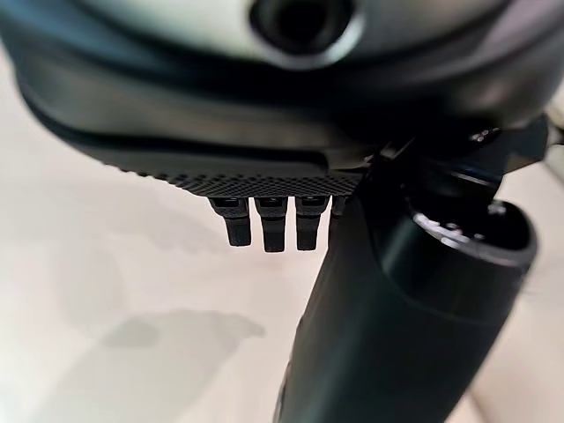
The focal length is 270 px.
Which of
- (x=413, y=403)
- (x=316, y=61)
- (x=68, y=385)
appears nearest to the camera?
(x=316, y=61)

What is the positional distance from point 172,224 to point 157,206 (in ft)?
0.076

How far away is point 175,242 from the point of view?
0.921 ft

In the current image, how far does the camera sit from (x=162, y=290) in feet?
0.850

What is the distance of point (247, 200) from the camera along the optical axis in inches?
5.34

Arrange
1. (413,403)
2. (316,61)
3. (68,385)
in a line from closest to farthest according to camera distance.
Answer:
1. (316,61)
2. (413,403)
3. (68,385)

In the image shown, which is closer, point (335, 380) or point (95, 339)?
point (335, 380)

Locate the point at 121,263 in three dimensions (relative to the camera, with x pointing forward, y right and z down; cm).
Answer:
(24.3, -15.8, 3.7)

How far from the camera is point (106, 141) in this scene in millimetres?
64

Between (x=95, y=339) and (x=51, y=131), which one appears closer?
(x=51, y=131)

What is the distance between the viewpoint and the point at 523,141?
0.063 m

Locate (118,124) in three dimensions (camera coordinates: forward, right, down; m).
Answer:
(0.059, -0.039, -0.022)

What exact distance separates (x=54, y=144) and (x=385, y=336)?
305 millimetres

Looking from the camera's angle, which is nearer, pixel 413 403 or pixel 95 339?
pixel 413 403

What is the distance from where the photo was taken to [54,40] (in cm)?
4.4

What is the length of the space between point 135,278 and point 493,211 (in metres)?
0.273

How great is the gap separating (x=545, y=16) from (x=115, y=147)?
0.093m

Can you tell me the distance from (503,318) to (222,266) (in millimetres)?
282

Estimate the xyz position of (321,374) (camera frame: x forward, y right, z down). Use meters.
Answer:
(0.081, 0.008, 0.046)

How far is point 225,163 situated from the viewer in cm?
7.1

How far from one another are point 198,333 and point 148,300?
5.9cm

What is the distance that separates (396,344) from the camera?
62 millimetres

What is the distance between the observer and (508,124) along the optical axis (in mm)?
61
